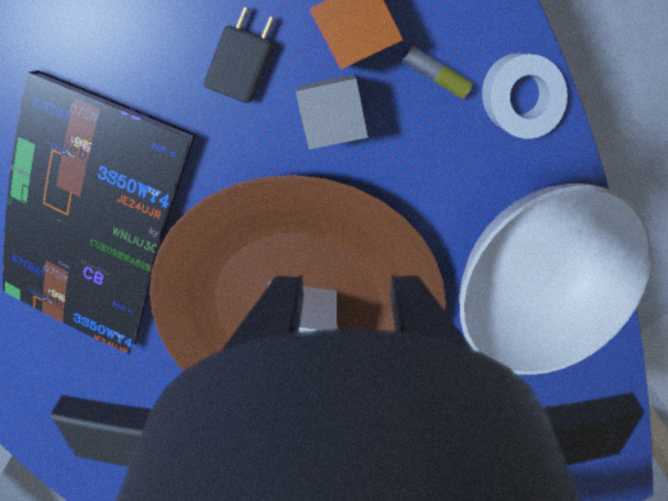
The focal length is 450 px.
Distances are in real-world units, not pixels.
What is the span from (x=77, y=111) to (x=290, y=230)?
0.188 meters

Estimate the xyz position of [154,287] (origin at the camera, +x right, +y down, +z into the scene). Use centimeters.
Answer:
(-14.5, 3.1, 34.4)

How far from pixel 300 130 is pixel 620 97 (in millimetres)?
1148

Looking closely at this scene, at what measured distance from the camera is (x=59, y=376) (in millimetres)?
427

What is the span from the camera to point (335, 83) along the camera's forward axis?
10.21 inches

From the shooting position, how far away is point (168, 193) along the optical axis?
0.315 meters

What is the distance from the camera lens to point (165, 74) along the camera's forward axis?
0.290 m

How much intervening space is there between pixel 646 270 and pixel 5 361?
0.657 m

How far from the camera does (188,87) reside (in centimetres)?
29.5

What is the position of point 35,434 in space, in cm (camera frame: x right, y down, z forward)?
(-40.4, 25.6, 48.3)

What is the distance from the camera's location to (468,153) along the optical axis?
12.48 inches

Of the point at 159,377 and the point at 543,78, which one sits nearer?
the point at 543,78

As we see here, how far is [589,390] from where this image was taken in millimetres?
435

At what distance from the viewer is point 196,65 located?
0.944 feet

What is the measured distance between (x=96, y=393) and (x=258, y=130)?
34.7cm
